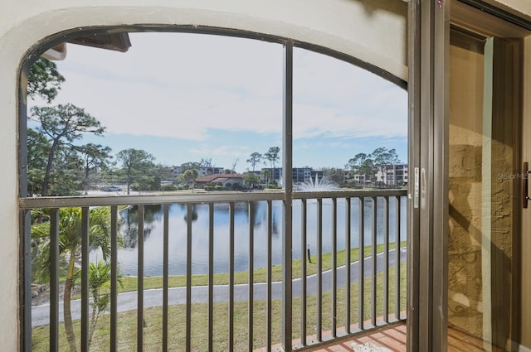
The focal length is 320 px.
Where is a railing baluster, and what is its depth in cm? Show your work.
Location: (304, 271)
Edge pixels: (304, 200), (304, 345)
Apparent span = 345 - 200 = 145 px
Physical span ~ 95.0 cm
Distance from the camera = focal length * physical span / apparent span = 320 * 95.0 / 145 = 209.7 cm
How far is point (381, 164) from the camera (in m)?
2.300
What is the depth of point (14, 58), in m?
1.496
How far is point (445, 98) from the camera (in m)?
1.593
